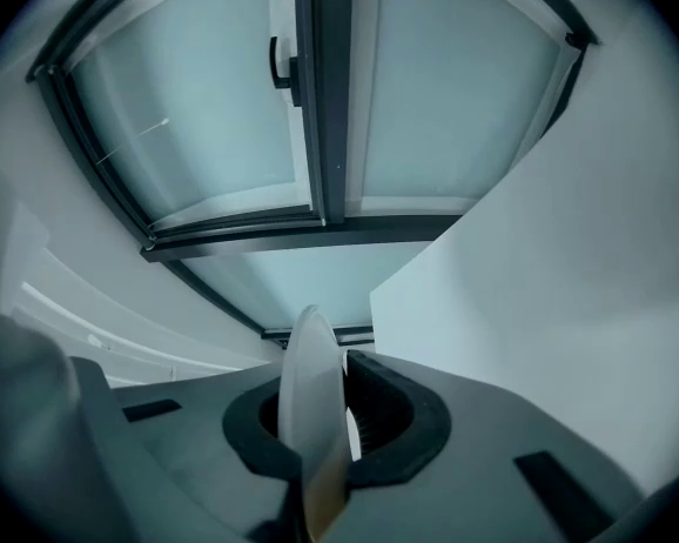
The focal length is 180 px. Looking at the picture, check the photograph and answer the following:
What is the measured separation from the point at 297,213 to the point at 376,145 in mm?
330

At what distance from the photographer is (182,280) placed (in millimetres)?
833

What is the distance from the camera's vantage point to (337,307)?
1341 mm

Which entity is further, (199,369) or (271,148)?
(199,369)

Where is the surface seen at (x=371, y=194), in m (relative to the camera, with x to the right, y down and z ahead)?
(0.107, -0.255, 0.554)

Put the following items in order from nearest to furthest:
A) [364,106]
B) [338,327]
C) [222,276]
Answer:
[364,106]
[222,276]
[338,327]

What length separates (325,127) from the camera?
0.329 m

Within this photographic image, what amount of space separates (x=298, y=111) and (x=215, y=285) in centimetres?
105.0

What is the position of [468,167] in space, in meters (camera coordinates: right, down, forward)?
(0.434, -0.349, 0.466)

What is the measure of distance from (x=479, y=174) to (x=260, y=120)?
2.347ft

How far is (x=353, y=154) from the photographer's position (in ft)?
1.426

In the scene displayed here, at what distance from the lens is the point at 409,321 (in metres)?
0.335

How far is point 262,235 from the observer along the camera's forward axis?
0.569 metres

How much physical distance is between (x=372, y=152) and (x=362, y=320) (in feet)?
4.805

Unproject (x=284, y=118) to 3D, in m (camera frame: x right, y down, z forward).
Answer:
(-0.136, -0.379, 0.346)

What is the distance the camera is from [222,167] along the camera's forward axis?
425mm

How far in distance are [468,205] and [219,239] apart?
968mm

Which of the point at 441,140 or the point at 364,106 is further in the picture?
the point at 441,140

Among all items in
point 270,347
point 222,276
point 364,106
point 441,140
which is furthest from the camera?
point 270,347

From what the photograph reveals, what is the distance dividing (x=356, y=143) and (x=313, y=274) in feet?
2.141

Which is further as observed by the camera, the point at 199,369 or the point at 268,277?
the point at 199,369

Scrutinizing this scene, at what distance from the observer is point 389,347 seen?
44.9cm

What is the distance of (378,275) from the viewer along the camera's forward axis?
974 mm
